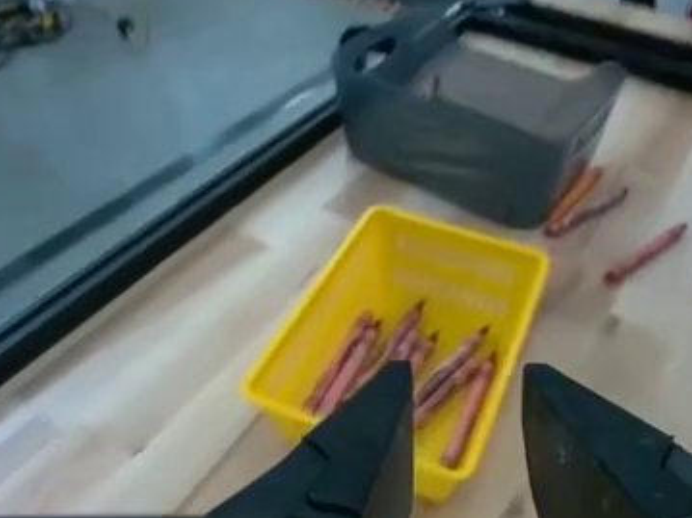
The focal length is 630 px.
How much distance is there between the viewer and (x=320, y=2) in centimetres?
280.2

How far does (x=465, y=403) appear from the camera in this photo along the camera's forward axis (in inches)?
13.27

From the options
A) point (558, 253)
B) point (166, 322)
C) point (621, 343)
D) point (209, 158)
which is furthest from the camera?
point (209, 158)

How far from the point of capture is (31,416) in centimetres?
35.3

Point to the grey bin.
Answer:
(471,112)

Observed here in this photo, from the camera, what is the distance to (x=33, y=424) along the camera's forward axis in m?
0.349

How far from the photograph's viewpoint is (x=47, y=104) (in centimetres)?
225.0

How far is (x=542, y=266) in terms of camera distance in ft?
1.111

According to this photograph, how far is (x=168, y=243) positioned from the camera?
440 mm

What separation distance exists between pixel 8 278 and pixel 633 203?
1.575m

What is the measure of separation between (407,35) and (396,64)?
0.088 ft

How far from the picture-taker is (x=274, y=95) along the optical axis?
7.394ft

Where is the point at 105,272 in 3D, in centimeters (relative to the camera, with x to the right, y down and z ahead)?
(-14.9, 0.9, 40.8)

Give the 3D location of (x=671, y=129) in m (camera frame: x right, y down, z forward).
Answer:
(0.293, -0.116, 0.536)

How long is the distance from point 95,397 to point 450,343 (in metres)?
0.203

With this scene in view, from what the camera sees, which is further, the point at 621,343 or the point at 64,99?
the point at 64,99

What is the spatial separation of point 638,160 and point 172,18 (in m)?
2.598

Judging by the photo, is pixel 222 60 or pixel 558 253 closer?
pixel 558 253
